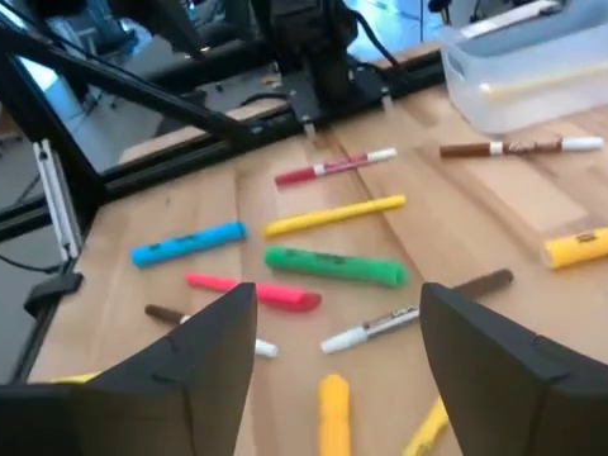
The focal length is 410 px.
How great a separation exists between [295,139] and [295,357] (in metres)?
0.33

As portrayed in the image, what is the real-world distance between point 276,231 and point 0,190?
3618 millimetres

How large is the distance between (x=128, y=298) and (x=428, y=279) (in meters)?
0.27

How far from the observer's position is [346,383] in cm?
24.1

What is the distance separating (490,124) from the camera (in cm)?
41.5

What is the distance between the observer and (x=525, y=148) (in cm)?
37.6

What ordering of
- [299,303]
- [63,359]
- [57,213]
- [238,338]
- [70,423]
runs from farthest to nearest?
[57,213] → [63,359] → [299,303] → [238,338] → [70,423]

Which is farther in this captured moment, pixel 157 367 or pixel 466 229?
pixel 466 229

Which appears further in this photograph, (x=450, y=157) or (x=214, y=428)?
(x=450, y=157)

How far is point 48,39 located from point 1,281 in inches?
86.33

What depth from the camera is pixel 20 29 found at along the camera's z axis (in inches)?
17.17

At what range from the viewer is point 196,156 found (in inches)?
21.60

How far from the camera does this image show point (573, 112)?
1.313 feet

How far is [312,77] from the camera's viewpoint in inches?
21.02

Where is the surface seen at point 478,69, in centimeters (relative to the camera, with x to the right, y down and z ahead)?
(16.5, -15.0, 38.7)

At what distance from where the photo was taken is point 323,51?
0.50 meters

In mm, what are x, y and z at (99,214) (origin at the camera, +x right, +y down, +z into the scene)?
(-270, -17, 540)
